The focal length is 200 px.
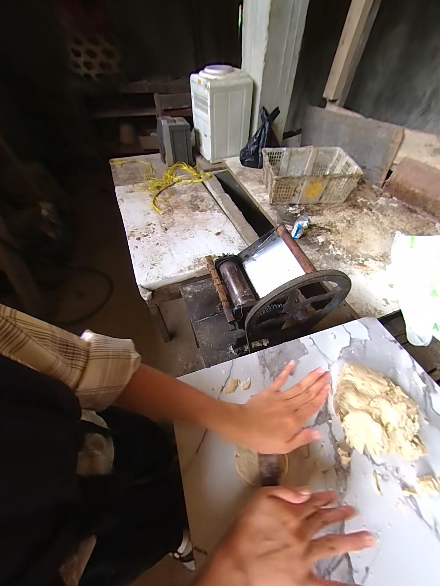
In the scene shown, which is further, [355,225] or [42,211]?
[42,211]

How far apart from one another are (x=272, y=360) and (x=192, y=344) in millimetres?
960

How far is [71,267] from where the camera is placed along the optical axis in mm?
1609

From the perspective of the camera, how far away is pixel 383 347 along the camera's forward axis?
1.445 ft

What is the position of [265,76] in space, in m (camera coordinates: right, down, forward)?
(0.286, -1.348, 1.264)

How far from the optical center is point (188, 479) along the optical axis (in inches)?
12.35

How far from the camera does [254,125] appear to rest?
146.4 cm

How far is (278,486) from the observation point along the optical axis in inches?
10.51

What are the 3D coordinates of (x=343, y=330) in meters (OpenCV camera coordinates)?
(0.282, 0.086, 0.465)

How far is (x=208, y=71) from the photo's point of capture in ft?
3.965

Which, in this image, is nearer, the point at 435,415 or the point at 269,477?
the point at 269,477

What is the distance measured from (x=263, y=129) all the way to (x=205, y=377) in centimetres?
152.0

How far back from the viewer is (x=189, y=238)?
1.038 m

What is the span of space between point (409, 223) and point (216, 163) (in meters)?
1.234

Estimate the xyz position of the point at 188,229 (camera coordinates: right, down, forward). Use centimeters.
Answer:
(-16.5, -33.6, 107.8)

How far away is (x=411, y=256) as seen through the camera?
2.549 ft

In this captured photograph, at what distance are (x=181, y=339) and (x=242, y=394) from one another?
1.003m

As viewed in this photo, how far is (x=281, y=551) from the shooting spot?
22.8 cm

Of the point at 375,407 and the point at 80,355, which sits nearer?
the point at 80,355

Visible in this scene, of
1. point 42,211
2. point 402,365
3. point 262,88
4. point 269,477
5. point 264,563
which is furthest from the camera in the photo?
point 42,211

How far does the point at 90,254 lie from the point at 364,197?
2.235 metres

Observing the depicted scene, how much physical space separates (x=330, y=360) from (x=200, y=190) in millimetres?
1257

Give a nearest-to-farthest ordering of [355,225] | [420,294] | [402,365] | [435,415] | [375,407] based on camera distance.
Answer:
[375,407] < [435,415] < [402,365] < [420,294] < [355,225]
